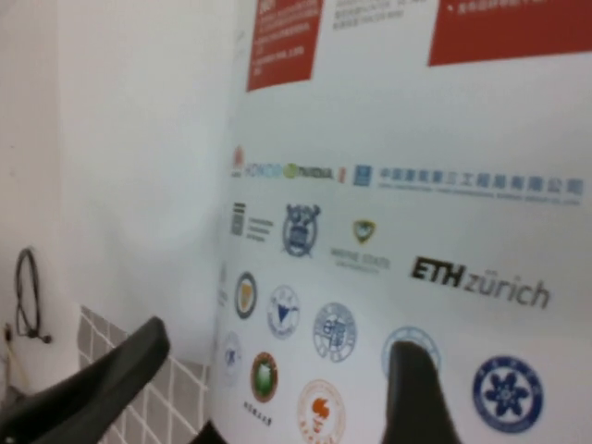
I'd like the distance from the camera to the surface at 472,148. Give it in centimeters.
16.9 centimeters from the camera.
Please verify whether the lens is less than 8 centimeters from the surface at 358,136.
No.
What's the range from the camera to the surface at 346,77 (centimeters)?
Roughly 20.0 centimeters from the viewpoint.
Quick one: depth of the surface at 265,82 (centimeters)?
I'd say 23.4 centimeters.
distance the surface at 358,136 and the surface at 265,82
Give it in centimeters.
Around 6.3 centimeters, point to point.
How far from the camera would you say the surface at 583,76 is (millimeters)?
It's 145 millimeters away.
